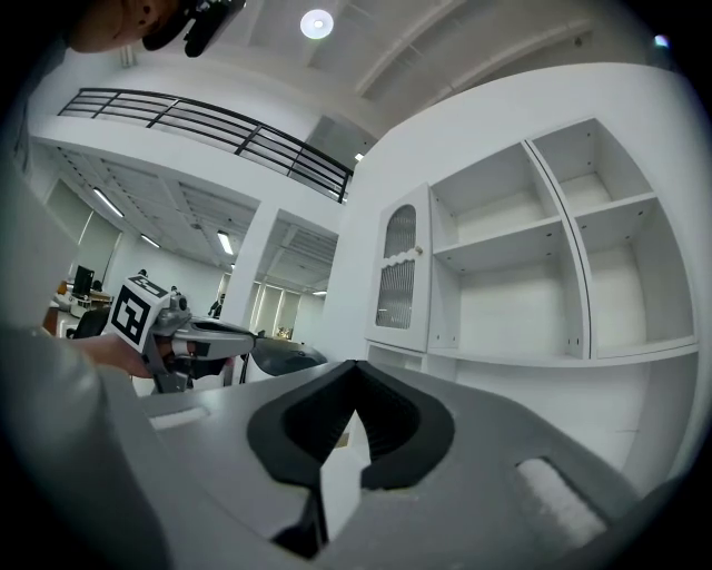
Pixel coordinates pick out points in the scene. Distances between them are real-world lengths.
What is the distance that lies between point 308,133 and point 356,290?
292.0 cm

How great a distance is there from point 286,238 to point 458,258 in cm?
238.0

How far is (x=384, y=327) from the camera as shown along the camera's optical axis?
0.595 meters

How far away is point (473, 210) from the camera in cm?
65.3

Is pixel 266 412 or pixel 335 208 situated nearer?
pixel 266 412

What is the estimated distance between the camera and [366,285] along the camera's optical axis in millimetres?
1199

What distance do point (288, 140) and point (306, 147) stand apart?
27.4cm

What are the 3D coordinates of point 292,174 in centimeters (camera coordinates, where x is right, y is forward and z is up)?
(-86.2, 196.1, 142.4)

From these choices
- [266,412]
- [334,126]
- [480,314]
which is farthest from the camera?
[334,126]

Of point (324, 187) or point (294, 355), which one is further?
point (324, 187)

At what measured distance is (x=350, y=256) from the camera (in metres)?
1.536

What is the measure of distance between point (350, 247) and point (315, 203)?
76.3cm

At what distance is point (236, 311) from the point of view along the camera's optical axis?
1.285 m

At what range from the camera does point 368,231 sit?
139.9 cm

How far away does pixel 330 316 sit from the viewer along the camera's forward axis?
5.011 ft

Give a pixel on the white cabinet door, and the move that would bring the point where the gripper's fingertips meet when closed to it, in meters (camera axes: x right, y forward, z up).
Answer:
(397, 266), offset (0.165, 0.524, 0.105)

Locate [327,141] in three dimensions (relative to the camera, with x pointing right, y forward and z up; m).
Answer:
(-0.595, 2.896, 2.879)

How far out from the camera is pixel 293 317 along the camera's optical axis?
572.2 cm
